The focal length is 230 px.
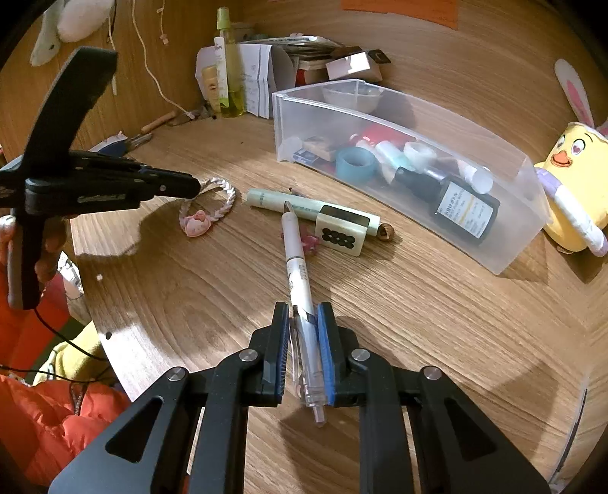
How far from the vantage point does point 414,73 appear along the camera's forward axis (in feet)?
0.885

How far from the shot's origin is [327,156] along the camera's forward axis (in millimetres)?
205

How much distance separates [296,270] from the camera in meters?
0.135

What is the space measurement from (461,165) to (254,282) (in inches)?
6.29

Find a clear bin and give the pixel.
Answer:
[509,198]

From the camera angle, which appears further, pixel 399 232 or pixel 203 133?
pixel 203 133

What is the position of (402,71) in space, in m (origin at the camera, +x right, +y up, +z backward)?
(0.174, 0.307, -0.280)

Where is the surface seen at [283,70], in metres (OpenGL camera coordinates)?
(-0.025, 0.282, -0.282)

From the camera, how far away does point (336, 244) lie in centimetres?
16.1

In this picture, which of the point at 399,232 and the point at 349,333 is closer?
the point at 349,333

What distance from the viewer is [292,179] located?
0.222 metres

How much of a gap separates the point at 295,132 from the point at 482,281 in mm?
214

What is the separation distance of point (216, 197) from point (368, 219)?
0.138m

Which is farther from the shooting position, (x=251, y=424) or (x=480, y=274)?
(x=480, y=274)

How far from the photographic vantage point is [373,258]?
16.1cm

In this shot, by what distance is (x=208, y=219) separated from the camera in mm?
179

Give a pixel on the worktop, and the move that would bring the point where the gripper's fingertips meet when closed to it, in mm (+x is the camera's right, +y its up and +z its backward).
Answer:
(418,304), offset (76, 3, -7)

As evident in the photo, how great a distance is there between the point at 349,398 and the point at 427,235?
0.512 feet

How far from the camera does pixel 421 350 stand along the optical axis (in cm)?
11.7

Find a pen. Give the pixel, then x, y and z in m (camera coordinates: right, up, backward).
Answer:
(298, 266), at (-0.001, -0.008, -0.137)
